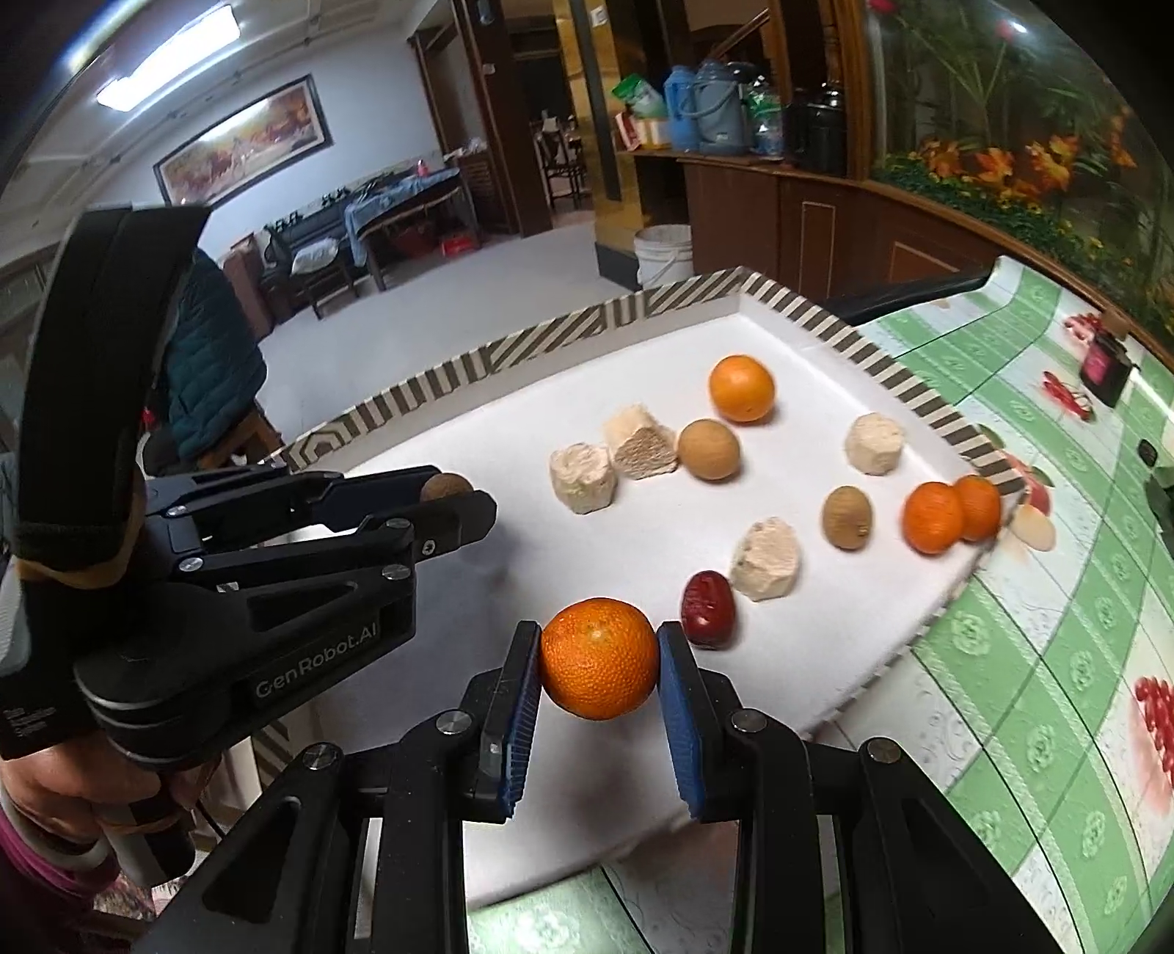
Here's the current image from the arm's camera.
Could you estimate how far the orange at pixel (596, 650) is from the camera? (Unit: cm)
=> About 10.6 centimeters
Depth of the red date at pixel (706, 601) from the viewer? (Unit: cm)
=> About 14.8 centimeters
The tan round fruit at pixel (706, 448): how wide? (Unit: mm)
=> About 27 millimeters
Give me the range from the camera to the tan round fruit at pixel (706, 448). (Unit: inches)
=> About 7.4 inches
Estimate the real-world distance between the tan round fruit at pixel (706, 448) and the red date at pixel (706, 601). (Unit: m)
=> About 0.070 meters
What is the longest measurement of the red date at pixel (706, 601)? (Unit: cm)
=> About 2.7 centimeters
